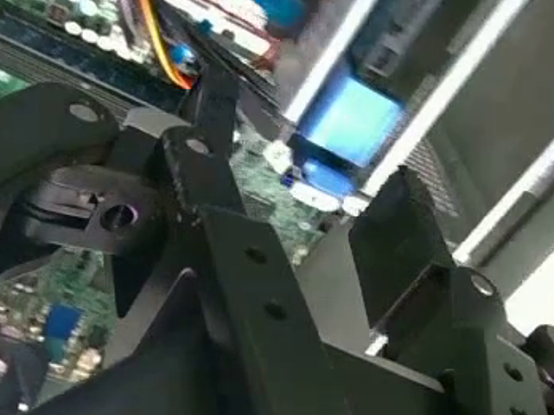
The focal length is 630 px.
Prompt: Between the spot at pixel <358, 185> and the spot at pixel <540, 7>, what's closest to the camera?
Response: The spot at pixel <358, 185>.

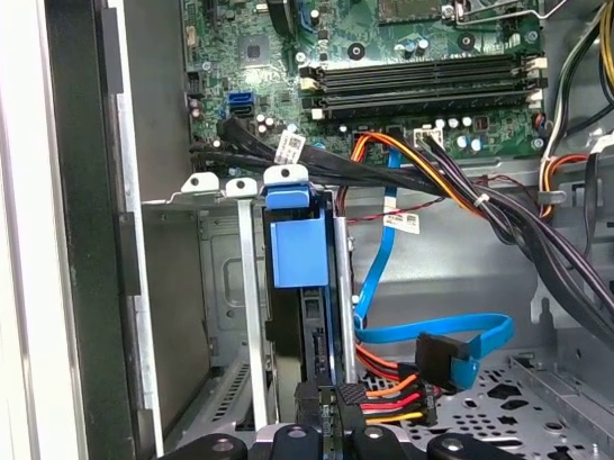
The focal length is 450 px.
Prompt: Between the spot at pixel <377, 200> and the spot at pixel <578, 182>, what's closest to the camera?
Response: The spot at pixel <578, 182>.

